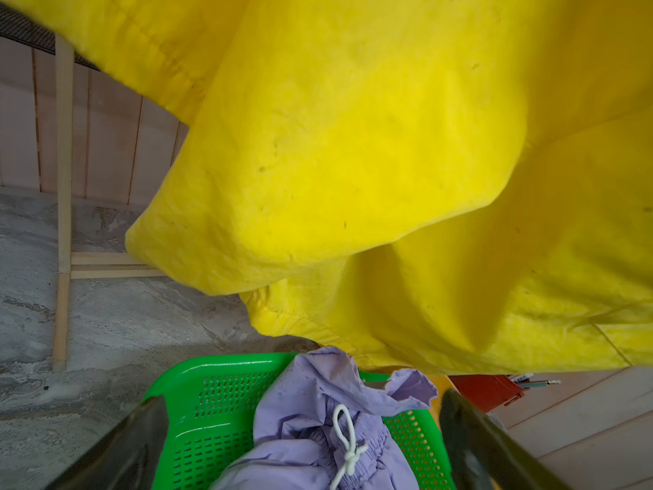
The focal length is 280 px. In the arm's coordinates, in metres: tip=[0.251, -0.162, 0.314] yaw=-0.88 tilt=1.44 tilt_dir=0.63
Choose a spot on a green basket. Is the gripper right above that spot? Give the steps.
Green basket: at (213, 390)
Where the gripper would land: below the image
Offset right in the image ~ 0.000 m
Offset up in the image ~ 0.127 m
Image right, in the arm's axes = (cos(yaw), sin(yaw)) = (cos(-0.88), sin(-0.88)) = (0.637, -0.771)
Image up, in the arm's axes = (-sin(yaw), cos(yaw)) = (0.771, 0.637)
Move = offset right * image right + offset up * image up = 0.000 * (0.637, -0.771) + 0.127 * (0.771, 0.637) = (0.098, 0.081) m
Target = tip + move = (0.251, -0.162) + (0.098, 0.081) = (0.349, -0.081) m
Length of the move = sqrt(0.098**2 + 0.081**2) = 0.127 m
Lined up (within 0.02 m)? 0.127 >= 0.02, so no
